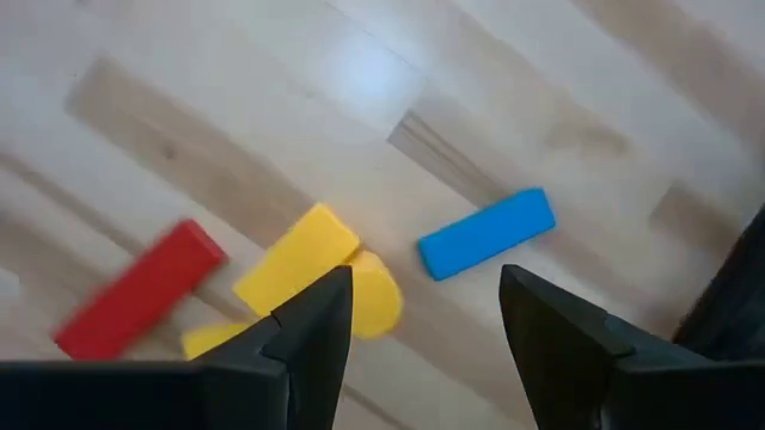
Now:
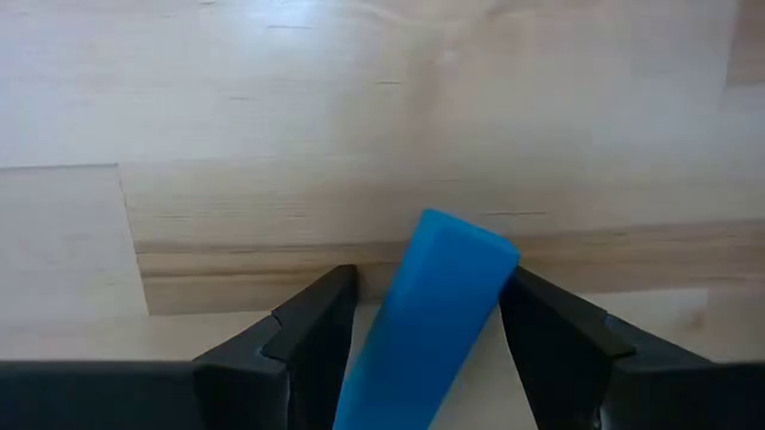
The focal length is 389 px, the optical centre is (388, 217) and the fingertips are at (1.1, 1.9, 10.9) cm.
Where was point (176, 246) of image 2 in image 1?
[422, 122]
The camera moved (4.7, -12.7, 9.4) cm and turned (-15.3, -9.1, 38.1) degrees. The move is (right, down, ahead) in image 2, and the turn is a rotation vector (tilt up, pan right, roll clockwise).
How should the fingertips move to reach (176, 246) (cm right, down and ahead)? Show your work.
In image 1: (422, 122)
Lens distortion: small
Without the rotation = (422, 122) rotated by (15.3, 9.1, -38.1) degrees = (377, -15)
Disparity in y = -15 - 246 = -261 px
Pixels from centre = -15 - 217 = -232 px
Depth = (focal length · move down - pixels from centre · move ahead) / disparity = (389 · (-12.7) - (-232) · 9.4) / (-261) = (-4940.3 - (-2180.8)) / (-261) = -2759.5 / (-261) = 10.6 cm
Right of the camera = (x - centre x) · depth / focal length = (176 - 388) · 10.6 / 389 = -5.8 cm
Down from the camera = (y - centre y) · depth / focal length = (246 - 217) · 10.6 / 389 = 0.8 cm
From the fingertips = (right, down, depth) - fingertips = (-5.8, 0.8, 10.6) - (1.1, 1.9, 10.9) = (-6.9, -1.1, -0.3) cm
If I closed now, would that point be between the fingertips? no
